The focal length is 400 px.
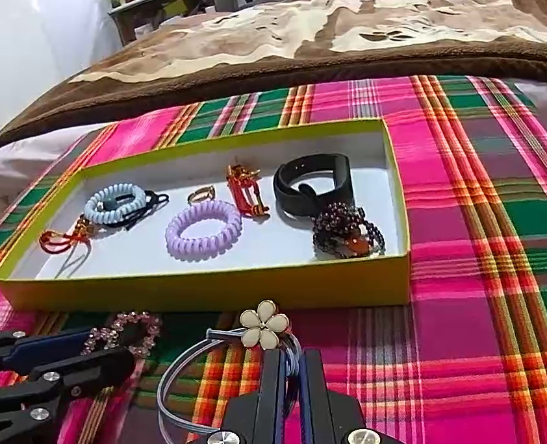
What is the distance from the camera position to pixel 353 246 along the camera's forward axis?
21.7 centimetres

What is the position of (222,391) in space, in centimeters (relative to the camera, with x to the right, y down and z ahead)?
(-2.4, 7.8, 17.3)

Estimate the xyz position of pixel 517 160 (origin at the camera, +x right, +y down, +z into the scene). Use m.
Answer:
(0.184, -0.052, 0.262)

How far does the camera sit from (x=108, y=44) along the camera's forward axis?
221.9 centimetres

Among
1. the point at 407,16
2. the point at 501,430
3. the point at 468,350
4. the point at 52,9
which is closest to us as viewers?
the point at 501,430

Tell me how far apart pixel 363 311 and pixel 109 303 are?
0.484ft

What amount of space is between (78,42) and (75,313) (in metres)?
2.268

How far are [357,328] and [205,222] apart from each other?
13.9 cm

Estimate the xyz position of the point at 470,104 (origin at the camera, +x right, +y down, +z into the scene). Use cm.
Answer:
(19.0, -12.0, 34.7)

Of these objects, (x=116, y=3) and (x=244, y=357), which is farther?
(x=116, y=3)

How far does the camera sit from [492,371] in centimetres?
14.7

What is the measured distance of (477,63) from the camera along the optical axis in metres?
0.495

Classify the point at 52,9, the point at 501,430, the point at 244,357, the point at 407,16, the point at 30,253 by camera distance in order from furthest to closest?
the point at 52,9 > the point at 407,16 > the point at 30,253 > the point at 244,357 > the point at 501,430

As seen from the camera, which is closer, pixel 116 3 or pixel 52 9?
pixel 52 9

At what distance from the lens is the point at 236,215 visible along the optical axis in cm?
26.6

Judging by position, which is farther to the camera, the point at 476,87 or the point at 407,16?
the point at 407,16

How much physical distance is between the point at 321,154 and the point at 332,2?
1.300 meters

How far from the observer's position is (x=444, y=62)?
0.512 m

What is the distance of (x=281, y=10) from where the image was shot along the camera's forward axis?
140.9cm

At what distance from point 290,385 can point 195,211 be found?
0.617 ft

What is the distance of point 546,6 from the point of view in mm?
983

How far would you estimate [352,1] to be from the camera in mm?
1396

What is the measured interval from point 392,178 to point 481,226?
6.7 cm
